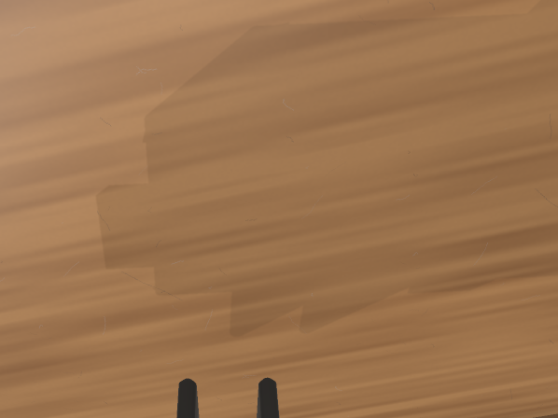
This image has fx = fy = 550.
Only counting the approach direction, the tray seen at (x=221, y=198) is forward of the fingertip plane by 2.2 cm.
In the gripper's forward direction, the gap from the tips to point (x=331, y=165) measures 2.3 cm.
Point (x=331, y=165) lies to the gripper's right.
